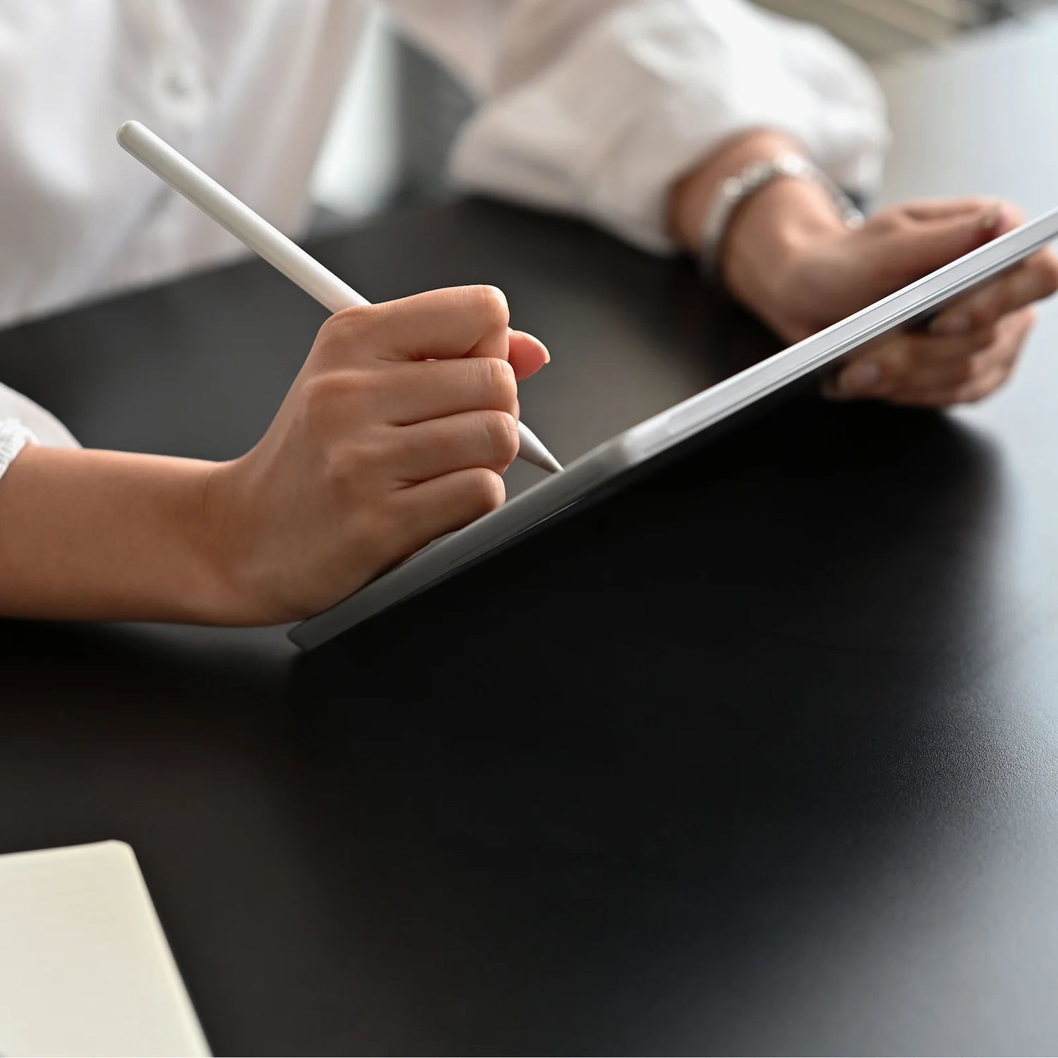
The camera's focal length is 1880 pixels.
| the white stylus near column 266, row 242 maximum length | 16 cm. |
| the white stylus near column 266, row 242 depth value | 53 cm. |
